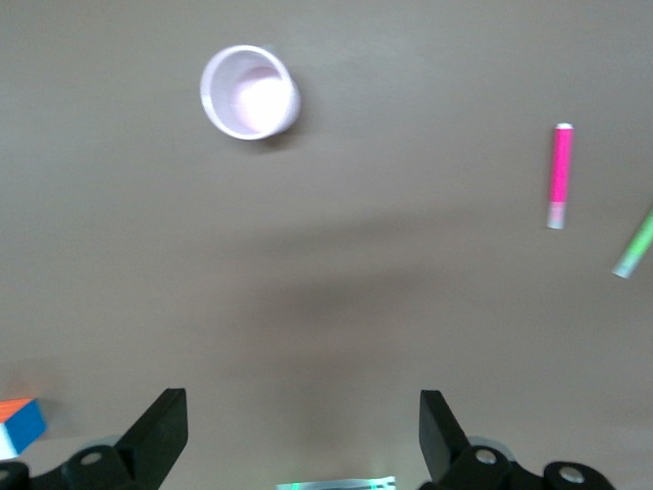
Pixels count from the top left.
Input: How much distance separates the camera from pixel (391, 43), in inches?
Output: About 18.3 inches
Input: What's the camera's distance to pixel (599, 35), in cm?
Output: About 45.6 centimetres
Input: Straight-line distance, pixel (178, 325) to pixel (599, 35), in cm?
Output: About 65.4 centimetres
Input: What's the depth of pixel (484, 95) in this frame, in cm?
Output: About 47.7 centimetres
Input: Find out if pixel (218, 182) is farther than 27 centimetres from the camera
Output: Yes
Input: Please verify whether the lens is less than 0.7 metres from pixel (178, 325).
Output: Yes
